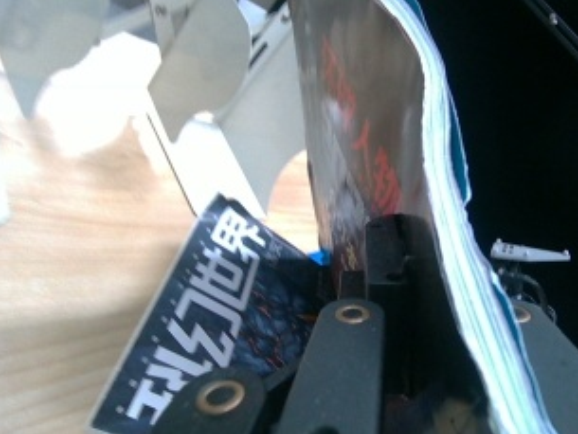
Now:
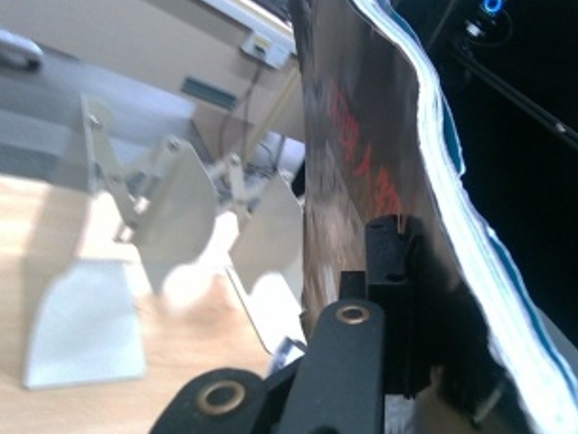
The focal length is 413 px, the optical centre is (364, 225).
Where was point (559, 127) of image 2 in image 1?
[553, 19]
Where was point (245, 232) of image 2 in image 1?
[169, 58]
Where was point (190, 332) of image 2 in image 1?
[85, 178]
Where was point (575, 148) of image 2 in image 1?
[564, 46]
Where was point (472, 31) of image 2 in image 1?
out of view
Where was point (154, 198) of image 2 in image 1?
out of view
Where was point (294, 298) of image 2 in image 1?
[234, 157]
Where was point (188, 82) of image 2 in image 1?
out of view
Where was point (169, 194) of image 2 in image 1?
out of view
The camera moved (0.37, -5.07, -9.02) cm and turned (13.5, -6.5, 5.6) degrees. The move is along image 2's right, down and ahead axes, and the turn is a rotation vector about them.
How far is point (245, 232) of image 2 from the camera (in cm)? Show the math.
In image 1: (169, 58)
Lens distortion: small
Corrected for the turn = (169, 58) rotated by (-13.5, 6.5, -5.6) degrees = (224, 183)
Shift in y = 183 - 232 = -49 px
Pixels from centre = 183 - 225 = -42 px
Depth = (focal length * move down - pixels from centre * move ahead) / shift = (413 * (-5.07) - (-42) * (-9.02)) / (-49) = (-2093.91 - 378.84) / (-49) = -2472.75 / (-49) = 50.5 cm
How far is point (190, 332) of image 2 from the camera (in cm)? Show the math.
In image 1: (85, 178)
Lens distortion: small
Corrected for the turn = (85, 178) rotated by (-13.5, 6.5, -5.6) degrees = (148, 299)
Shift in x = 148 - 190 = -42 px
Pixels from centre = 148 - 364 = -216 px
Depth = (focal length * move right - pixels from centre * move ahead) / shift = (413 * 0.37 - (-216) * (-9.02)) / (-42) = (152.81 - 1948.32) / (-42) = -1795.51 / (-42) = 42.8 cm
